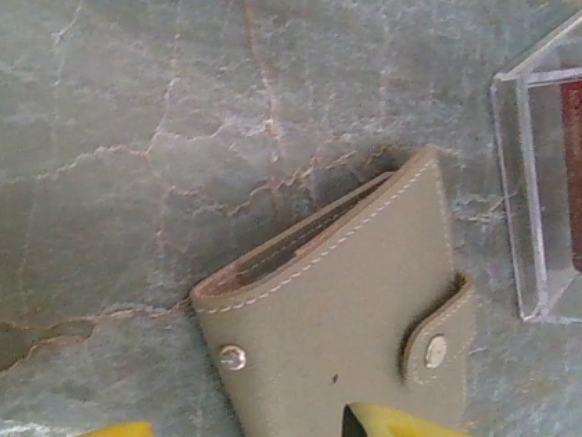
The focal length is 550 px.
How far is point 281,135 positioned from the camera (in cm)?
13.1

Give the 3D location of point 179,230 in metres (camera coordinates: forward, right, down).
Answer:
(0.118, -0.025, 0.003)

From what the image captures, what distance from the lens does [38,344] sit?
102 millimetres

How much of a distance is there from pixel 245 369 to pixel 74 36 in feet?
0.256

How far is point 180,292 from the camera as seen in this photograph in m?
0.121

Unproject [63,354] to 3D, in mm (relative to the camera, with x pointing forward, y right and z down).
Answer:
(106, -46, 28)

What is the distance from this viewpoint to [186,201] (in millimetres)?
118

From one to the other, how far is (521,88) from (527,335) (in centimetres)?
11.0

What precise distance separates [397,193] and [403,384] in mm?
56

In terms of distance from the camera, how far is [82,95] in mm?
99

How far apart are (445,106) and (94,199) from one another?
0.111 metres

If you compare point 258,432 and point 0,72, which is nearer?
point 0,72

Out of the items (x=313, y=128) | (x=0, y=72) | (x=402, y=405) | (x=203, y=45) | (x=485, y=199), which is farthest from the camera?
(x=485, y=199)

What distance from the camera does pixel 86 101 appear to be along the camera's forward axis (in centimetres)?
9.9

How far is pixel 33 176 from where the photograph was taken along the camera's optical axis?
0.096 metres

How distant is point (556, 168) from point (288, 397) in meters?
0.146

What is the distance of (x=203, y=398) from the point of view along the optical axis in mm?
132

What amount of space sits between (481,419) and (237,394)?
0.142 m

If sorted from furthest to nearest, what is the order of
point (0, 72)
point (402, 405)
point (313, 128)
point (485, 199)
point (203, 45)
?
point (485, 199) > point (402, 405) > point (313, 128) > point (203, 45) > point (0, 72)

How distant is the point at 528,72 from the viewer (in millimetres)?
182

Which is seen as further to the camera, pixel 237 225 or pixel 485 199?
pixel 485 199

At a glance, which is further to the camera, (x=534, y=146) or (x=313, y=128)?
(x=534, y=146)

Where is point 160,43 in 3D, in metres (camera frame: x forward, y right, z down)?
(0.107, -0.026, -0.035)
